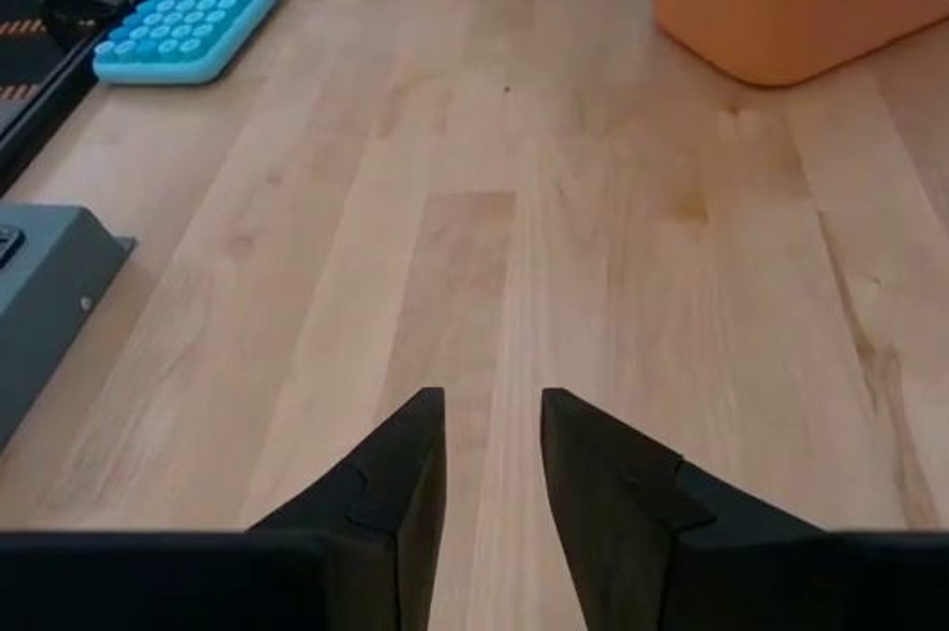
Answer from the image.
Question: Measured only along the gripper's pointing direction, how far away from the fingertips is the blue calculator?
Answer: About 0.360 m

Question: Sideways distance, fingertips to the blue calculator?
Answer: 0.208 m left

